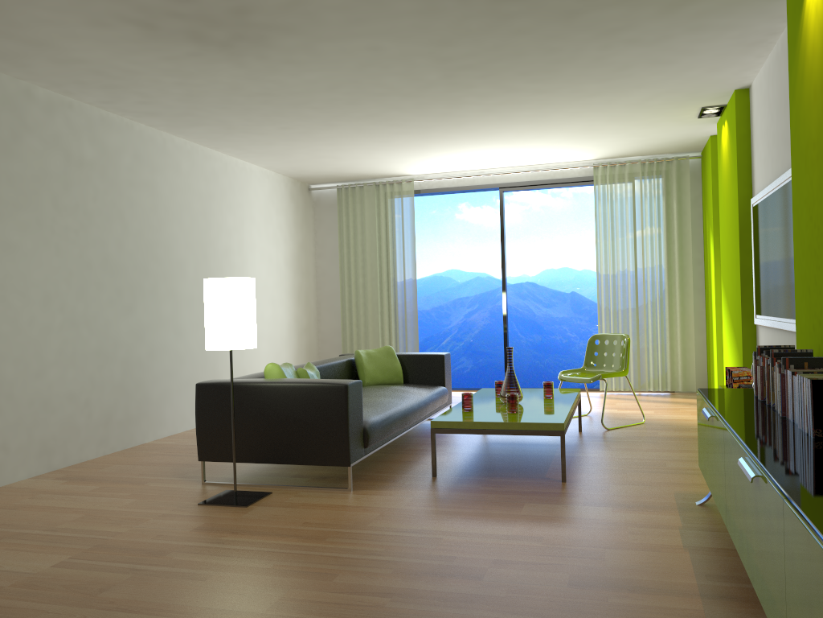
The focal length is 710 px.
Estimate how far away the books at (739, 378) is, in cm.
517.4
